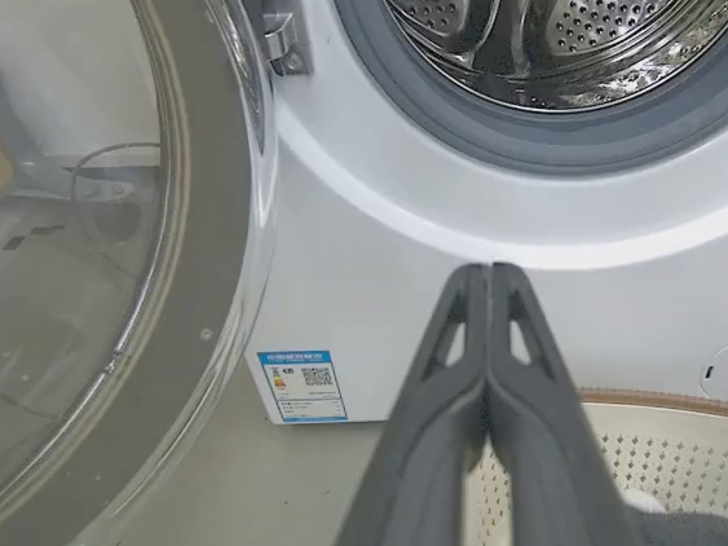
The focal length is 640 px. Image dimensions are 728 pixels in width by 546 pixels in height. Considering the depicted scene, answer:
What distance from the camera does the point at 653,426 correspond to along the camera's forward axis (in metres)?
0.502

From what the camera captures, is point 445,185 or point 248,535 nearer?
point 445,185

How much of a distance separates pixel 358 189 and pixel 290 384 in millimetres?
237

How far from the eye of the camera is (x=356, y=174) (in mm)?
498

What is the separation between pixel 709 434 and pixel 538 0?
524 millimetres

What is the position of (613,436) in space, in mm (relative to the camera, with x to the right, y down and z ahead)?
(210, 142, 515)

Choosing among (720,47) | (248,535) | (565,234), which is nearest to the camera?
(720,47)

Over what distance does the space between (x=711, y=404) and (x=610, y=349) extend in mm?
109

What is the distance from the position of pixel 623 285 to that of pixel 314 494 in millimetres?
369

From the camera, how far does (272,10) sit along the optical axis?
1.380 ft

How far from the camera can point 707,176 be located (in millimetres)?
447

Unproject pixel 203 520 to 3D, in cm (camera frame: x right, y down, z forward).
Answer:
(-15.2, 24.0, 66.2)

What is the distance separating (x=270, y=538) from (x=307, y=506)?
42mm

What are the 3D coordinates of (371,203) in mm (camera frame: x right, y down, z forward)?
(5, -54, 501)

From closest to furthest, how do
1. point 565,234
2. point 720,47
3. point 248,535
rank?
point 720,47 → point 565,234 → point 248,535

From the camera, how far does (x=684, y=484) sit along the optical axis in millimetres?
504

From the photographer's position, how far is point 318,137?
48.2 centimetres

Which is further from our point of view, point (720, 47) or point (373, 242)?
point (373, 242)

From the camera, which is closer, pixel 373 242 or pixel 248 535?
pixel 373 242

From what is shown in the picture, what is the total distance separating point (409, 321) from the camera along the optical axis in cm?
56.7

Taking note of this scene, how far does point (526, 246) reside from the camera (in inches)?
20.23

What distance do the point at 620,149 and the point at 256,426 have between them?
495 mm

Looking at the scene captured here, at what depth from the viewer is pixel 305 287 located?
559mm
